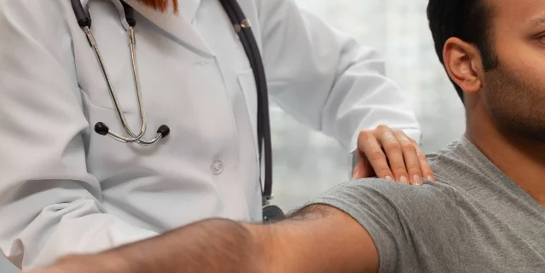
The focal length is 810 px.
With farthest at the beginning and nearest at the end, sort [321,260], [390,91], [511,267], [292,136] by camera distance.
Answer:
[292,136]
[390,91]
[511,267]
[321,260]

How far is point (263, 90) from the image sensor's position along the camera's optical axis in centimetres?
134

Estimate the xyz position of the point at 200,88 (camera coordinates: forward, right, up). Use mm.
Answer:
(1213, -108, 73)

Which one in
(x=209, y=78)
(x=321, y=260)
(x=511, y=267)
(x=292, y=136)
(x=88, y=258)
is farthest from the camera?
(x=292, y=136)

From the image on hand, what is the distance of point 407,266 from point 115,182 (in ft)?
1.52

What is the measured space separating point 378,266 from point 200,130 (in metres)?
0.40

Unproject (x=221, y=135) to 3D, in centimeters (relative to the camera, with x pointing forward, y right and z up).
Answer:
(121, -8, 0)

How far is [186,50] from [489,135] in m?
0.47

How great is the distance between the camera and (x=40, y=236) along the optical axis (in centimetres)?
106

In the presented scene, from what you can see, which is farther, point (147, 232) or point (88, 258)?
point (147, 232)

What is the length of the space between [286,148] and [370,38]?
0.40 m

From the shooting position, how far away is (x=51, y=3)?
113 cm

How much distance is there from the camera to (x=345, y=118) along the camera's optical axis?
152 cm

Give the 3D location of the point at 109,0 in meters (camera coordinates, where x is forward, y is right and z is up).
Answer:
(1.19, -0.24, 0.20)

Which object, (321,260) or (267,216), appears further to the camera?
(267,216)

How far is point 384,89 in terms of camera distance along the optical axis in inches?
59.1

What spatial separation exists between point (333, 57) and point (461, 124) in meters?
0.91

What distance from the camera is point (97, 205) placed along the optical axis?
111cm

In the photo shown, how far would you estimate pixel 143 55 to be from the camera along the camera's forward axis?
1.19 meters

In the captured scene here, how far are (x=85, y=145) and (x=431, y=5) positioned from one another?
57cm

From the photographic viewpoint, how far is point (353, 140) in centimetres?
143

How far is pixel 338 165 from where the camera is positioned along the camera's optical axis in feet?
7.71
